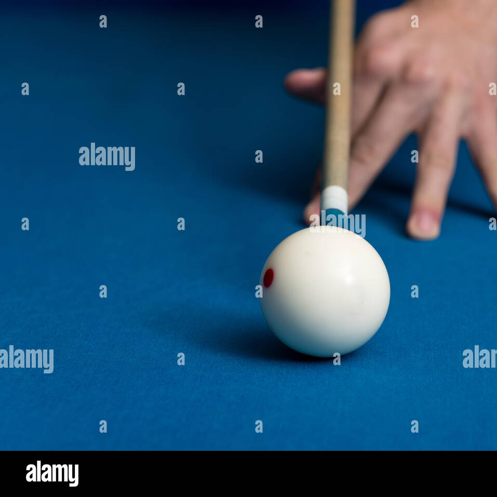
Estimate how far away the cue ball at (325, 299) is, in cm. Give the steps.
Edge pixels: (323, 225), (323, 357)
Real span ~ 5.6 cm
Apparent span = 357 - 225 = 132 px
Focal length ~ 1880 px
Distance = focal length * real span / apparent span = 1880 * 5.6 / 132 = 79.8 cm
